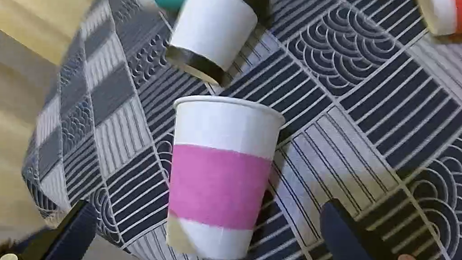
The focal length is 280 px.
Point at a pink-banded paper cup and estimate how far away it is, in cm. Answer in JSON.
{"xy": [225, 139], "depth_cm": 15.1}
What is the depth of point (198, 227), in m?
0.149
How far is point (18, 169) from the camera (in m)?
0.803
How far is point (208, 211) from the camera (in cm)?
14.9
